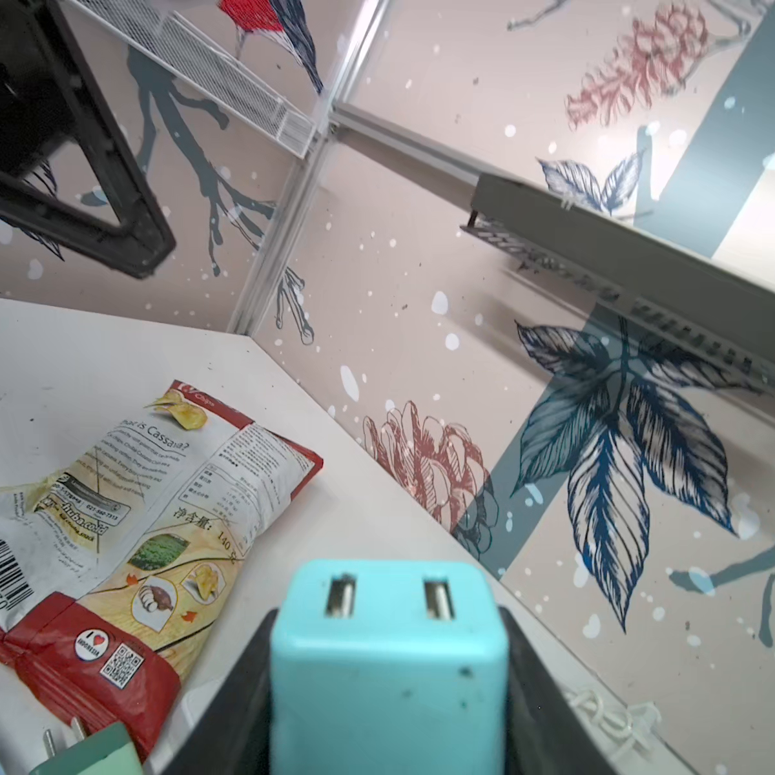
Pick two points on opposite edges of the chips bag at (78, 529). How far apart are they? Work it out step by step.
Physical span: about 20.1 cm
Edges: (0, 660), (156, 400)
Span in the image = sqrt((156 - 0)^2 + (660 - 400)^2) = 303 px
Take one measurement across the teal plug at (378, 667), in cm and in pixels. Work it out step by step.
Physical span: about 3.8 cm
Edges: (270, 667), (507, 667)
Span in the image = 507 - 270 = 237 px
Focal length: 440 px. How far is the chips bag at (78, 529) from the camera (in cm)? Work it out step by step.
Distance from the camera = focal length * physical span / span in the image = 440 * 20.1 / 303 = 29.2 cm
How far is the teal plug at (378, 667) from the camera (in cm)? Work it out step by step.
Distance from the camera = focal length * physical span / span in the image = 440 * 3.8 / 237 = 7.1 cm
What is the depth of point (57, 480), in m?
0.31
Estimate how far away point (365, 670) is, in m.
0.07
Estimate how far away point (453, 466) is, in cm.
65.0
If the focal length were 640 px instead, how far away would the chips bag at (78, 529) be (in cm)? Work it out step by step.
Distance from the camera = focal length * physical span / span in the image = 640 * 20.1 / 303 = 42.5 cm
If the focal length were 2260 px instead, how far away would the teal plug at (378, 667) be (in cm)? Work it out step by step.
Distance from the camera = focal length * physical span / span in the image = 2260 * 3.8 / 237 = 36.2 cm
